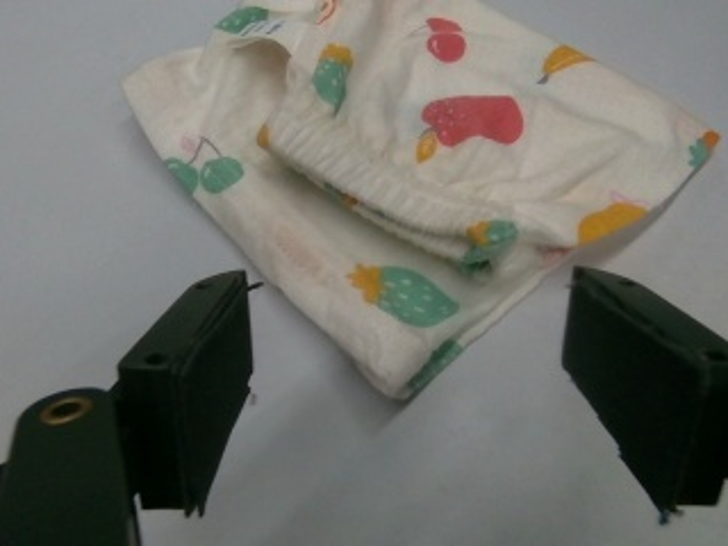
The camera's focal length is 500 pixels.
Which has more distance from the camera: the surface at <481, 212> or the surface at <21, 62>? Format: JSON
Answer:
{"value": "surface at <21, 62>"}
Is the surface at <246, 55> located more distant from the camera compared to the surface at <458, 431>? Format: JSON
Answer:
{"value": true}
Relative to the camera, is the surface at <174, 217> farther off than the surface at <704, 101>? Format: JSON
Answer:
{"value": false}
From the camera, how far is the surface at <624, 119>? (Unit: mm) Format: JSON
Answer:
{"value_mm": 176}
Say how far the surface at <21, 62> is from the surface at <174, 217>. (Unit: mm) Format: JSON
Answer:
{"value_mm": 118}
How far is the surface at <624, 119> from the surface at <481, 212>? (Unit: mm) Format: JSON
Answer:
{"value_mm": 79}
